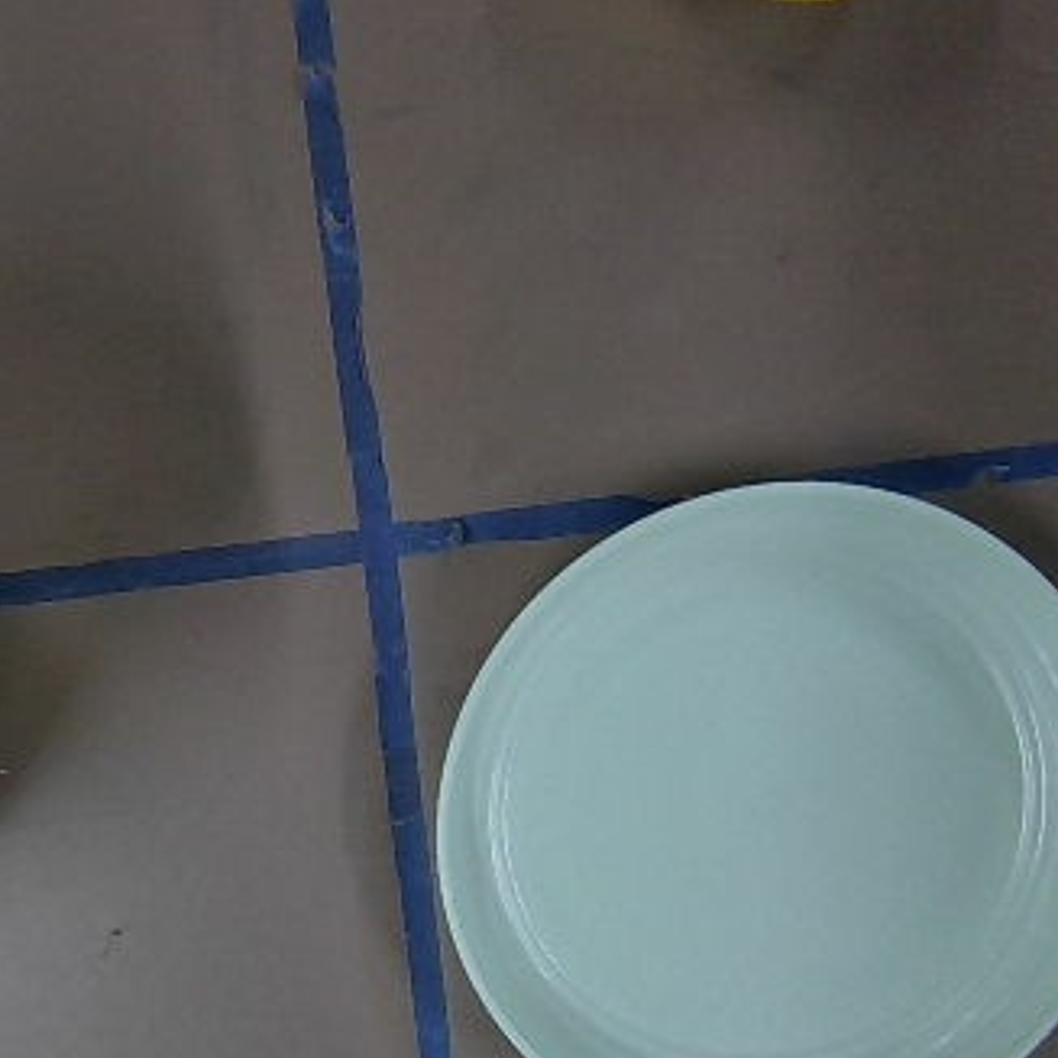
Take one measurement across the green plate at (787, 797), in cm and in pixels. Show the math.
Real span ≈ 20.4 cm
Opposite edges: (551, 584), (1025, 1057)
Span in the image = sqrt((1025 - 551)^2 + (1057 - 584)^2) = 670 px
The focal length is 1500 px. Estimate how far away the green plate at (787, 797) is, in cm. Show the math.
Depth = focal length * real span / span in the image = 1500 * 20.4 / 670 = 45.7 cm
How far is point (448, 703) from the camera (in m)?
0.457
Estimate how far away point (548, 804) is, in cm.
45.0
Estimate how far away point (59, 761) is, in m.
0.462
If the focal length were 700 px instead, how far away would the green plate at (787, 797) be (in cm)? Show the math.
Depth = focal length * real span / span in the image = 700 * 20.4 / 670 = 21.3 cm
